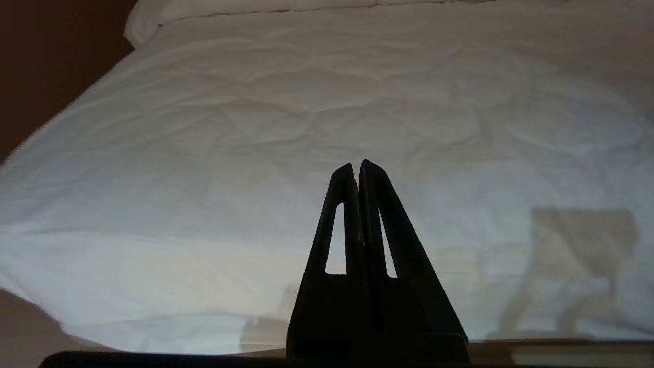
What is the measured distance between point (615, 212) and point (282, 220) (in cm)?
44.1

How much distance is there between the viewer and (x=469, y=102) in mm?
613

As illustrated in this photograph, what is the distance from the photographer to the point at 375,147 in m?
0.519

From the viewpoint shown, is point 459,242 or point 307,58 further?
point 307,58

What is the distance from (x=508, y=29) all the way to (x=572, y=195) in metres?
0.636

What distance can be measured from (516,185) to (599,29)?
2.408 feet

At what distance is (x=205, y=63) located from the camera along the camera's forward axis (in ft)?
2.500

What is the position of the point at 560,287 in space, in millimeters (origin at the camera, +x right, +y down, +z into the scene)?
(314, 132, 448)

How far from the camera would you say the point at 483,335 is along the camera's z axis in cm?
47.9

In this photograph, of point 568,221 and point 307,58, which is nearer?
point 568,221

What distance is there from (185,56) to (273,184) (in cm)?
52.2

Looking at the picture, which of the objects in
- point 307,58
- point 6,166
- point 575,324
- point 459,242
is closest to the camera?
point 459,242

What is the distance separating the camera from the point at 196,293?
48.7cm

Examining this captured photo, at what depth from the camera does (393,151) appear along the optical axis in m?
0.511

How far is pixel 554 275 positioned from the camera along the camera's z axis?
0.438 metres

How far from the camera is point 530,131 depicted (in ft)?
1.777

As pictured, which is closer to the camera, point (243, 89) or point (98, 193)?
point (98, 193)

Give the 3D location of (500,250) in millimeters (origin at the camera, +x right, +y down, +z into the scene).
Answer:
(219, 78, 424)

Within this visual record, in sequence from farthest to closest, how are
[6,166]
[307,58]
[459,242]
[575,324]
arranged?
1. [307,58]
2. [6,166]
3. [575,324]
4. [459,242]

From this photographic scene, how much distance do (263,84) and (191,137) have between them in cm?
21.2

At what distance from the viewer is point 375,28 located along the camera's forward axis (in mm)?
909

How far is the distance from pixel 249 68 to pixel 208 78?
0.093 meters

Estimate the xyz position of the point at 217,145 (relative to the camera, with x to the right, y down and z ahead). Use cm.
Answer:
(-17.9, -7.1, 53.3)
